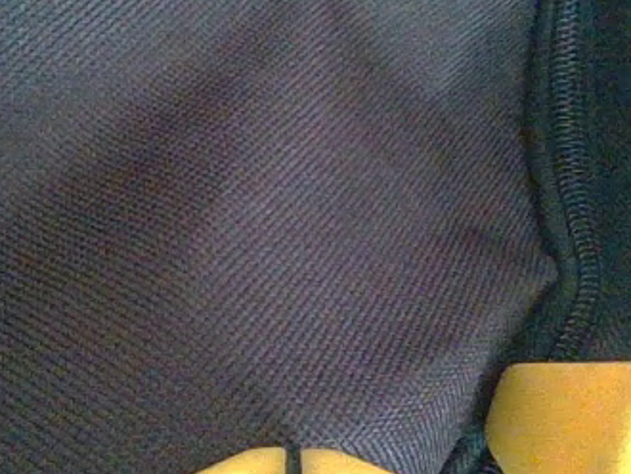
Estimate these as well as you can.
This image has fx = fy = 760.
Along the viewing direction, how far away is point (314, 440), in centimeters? 13.4 cm from the camera.
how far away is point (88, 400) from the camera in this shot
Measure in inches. About 4.7 in from the camera.
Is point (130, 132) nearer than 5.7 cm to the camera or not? no
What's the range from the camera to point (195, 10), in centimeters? The camera is 13.8 cm from point (195, 10).
